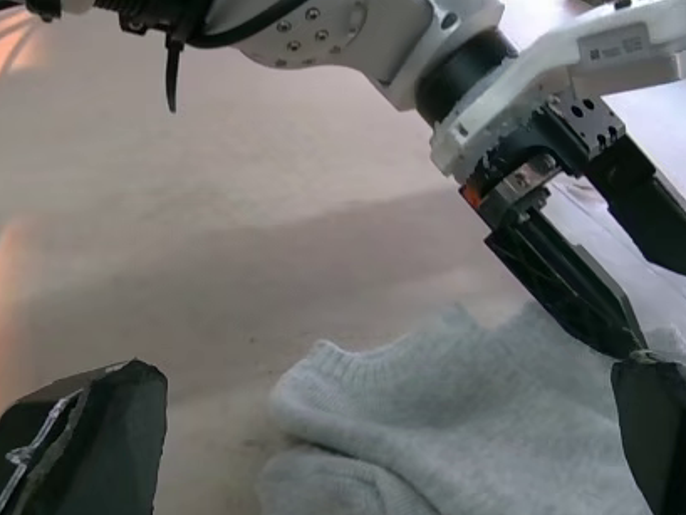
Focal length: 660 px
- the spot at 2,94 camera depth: 446 millimeters
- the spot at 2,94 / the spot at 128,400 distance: 436 millimeters
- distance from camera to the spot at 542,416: 228 millimeters
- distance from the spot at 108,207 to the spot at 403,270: 157 millimeters
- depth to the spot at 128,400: 82 millimeters
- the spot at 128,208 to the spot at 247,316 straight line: 108 millimeters
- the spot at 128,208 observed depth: 339 millimeters
